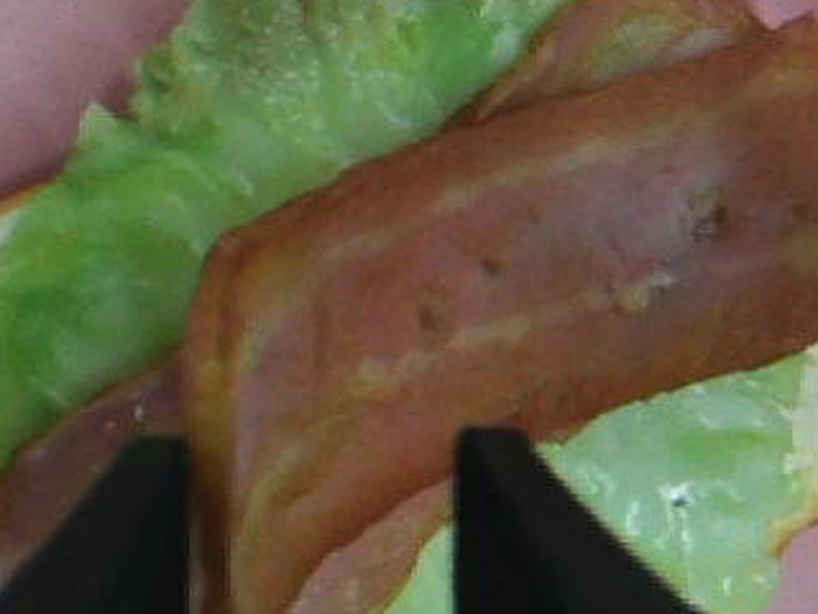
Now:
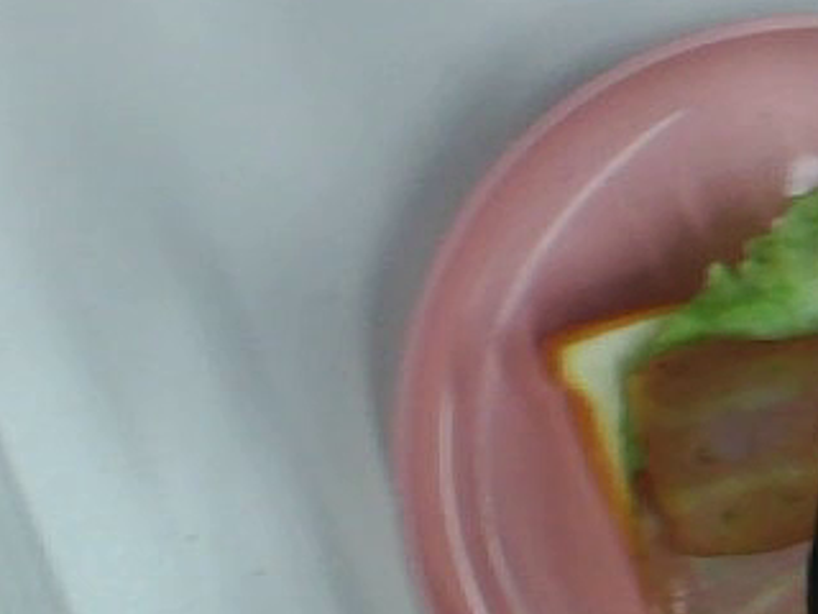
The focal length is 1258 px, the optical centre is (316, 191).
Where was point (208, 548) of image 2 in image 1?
out of view
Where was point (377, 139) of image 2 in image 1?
out of view
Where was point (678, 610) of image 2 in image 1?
out of view
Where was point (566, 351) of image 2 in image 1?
out of view
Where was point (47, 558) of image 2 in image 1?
out of view
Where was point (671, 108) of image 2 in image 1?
out of view
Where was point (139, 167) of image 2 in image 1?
out of view
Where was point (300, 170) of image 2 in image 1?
out of view
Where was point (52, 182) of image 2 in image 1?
out of view
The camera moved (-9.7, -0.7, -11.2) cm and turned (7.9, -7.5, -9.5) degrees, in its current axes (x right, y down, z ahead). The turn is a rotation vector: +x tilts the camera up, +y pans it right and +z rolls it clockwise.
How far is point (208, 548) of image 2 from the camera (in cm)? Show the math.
Same point in image 1: out of view, so can't triangulate
Estimated depth ≈ 29.9 cm
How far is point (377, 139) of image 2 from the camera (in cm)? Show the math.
Same point in image 1: out of view, so can't triangulate
Estimated depth ≈ 30.9 cm
